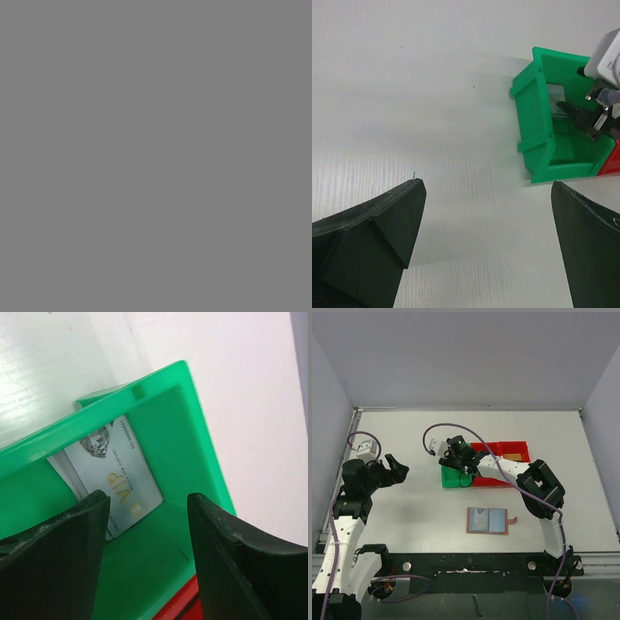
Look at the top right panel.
| jaw tips to the green bin at <534, 132> forward along the tool axis (millimetres) | 157 |
| required lateral move for the green bin at <534, 132> | right |
